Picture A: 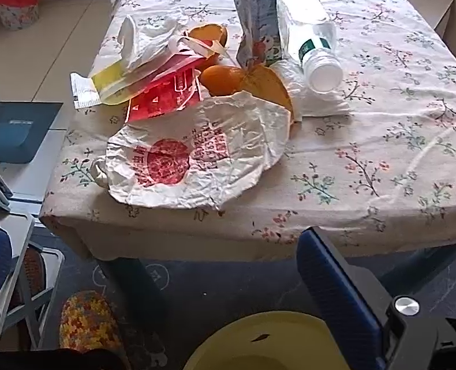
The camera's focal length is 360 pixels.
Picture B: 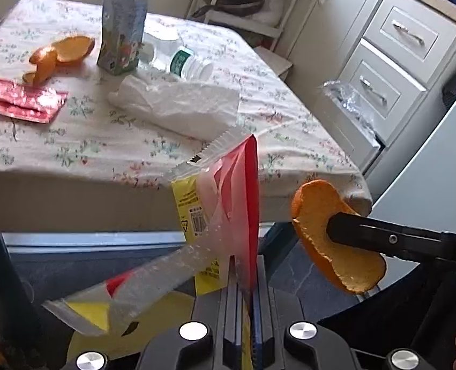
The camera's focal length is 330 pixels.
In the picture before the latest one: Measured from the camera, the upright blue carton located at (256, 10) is 32 cm away.
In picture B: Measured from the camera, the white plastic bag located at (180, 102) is 34 cm away.
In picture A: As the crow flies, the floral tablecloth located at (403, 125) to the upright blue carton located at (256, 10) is 19 cm.
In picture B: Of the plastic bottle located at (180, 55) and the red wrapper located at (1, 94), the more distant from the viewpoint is the plastic bottle.
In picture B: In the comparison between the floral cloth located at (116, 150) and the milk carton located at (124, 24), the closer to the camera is the floral cloth.
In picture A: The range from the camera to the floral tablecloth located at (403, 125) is 34 cm.
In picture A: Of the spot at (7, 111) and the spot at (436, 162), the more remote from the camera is the spot at (7, 111).
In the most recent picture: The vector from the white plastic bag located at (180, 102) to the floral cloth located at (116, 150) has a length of 9 cm.
